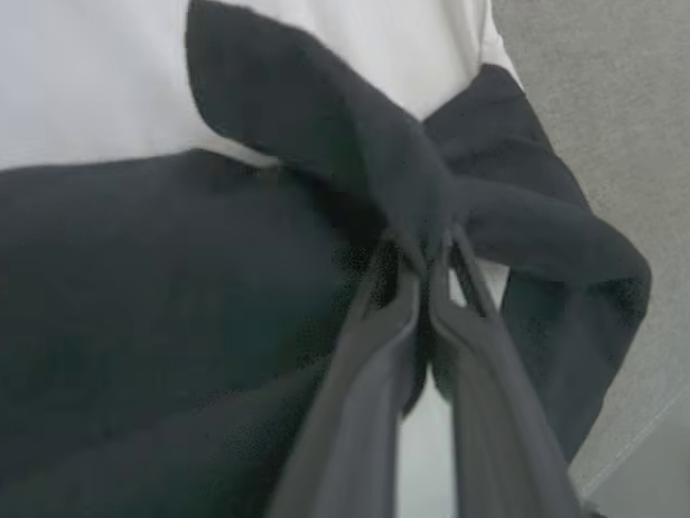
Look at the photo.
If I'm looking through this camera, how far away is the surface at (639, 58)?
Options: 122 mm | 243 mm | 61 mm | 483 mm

243 mm

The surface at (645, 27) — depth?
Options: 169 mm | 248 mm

248 mm

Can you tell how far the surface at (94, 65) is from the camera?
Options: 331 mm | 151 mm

151 mm

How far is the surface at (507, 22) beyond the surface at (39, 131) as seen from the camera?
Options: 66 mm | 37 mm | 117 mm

66 mm

